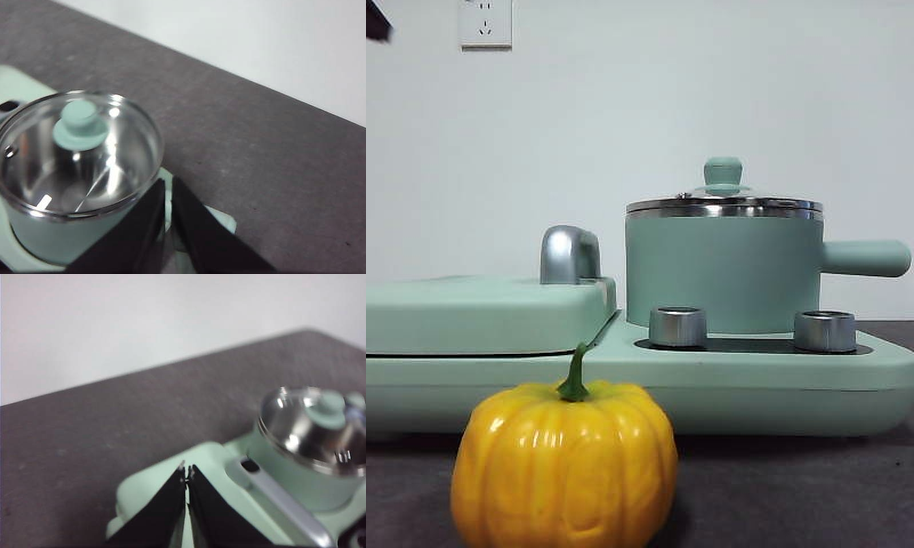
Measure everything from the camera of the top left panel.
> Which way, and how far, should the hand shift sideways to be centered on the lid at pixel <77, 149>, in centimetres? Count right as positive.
-8.0
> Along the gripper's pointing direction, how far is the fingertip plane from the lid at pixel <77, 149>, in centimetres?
14.1
